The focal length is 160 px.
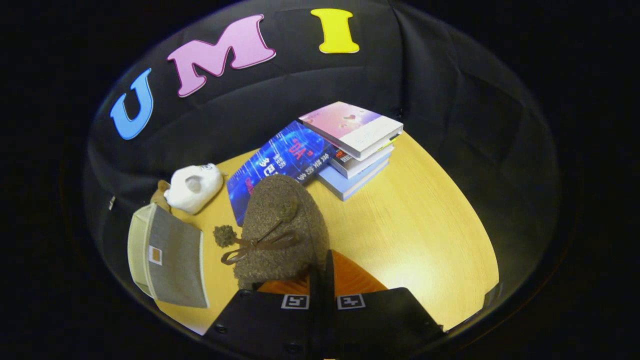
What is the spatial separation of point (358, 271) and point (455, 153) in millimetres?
764

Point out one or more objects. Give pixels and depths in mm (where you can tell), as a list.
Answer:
- blue book (280, 164): 340 mm
- storage box (170, 255)
- brown fuzzy shoe (280, 230)

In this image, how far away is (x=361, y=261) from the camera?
0.252 m

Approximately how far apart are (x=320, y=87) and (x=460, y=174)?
746mm

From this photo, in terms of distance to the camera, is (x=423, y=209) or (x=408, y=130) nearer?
(x=423, y=209)

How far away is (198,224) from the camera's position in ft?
1.191

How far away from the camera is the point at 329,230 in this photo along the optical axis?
30.8cm

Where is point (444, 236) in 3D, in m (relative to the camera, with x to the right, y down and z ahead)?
(0.237, 0.111, 0.242)

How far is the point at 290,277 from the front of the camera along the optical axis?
94 mm

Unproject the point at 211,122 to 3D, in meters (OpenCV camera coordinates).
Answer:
(-0.413, -0.272, 0.454)

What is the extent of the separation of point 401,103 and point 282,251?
857 millimetres

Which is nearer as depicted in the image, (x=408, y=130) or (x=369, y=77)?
(x=369, y=77)

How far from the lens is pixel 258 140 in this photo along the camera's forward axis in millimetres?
590

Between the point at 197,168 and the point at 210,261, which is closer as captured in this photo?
the point at 210,261

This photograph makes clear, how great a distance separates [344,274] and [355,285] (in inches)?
0.64

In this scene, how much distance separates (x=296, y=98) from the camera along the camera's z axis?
0.508 m

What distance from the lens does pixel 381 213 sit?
12.13 inches

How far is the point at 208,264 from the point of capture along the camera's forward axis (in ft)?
0.914
